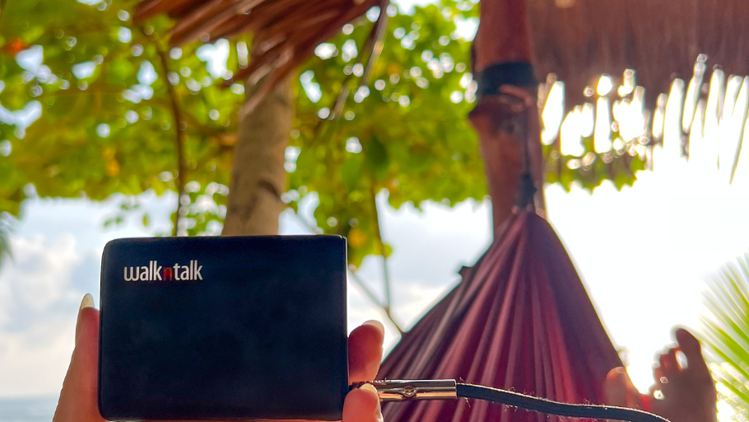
What width must the gripper clear to close on the black power bank?
Answer:
Probably around 0.093 m.
